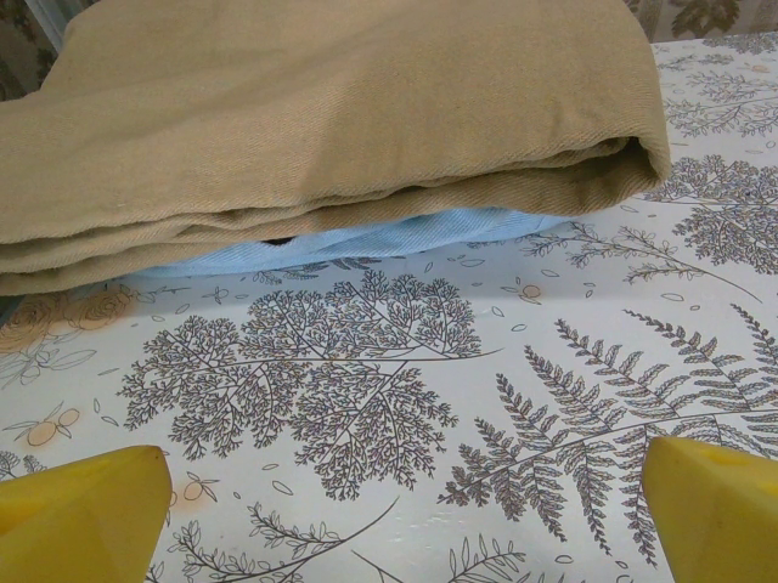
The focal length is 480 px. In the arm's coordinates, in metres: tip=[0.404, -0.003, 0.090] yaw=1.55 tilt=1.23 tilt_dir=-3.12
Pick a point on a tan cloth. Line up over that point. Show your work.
Tan cloth: at (190, 128)
Where the gripper would land: (427, 565)
Error right in the picture ≈ -0.086 m
Error up in the picture ≈ 0.145 m
Picture right, in the arm's axes = (cos(yaw), sin(yaw)) = (cos(1.55), sin(1.55)) = (0.021, 1.000)
Picture up, in the arm's axes = (-sin(yaw), cos(yaw)) = (-1.000, 0.021)
Move = error right · picture right + error up · picture up = -0.086 · (0.021, 1.000) + 0.145 · (-1.000, 0.021) = (-0.147, -0.083) m
Target = tip + move = (0.404, -0.003) + (-0.147, -0.083) = (0.257, -0.086) m
Distance to move = √((-0.147)² + (-0.083)²) = 0.169 m
Lined up before moving (within 0.02 m)? 0.169 ≥ 0.02, so no
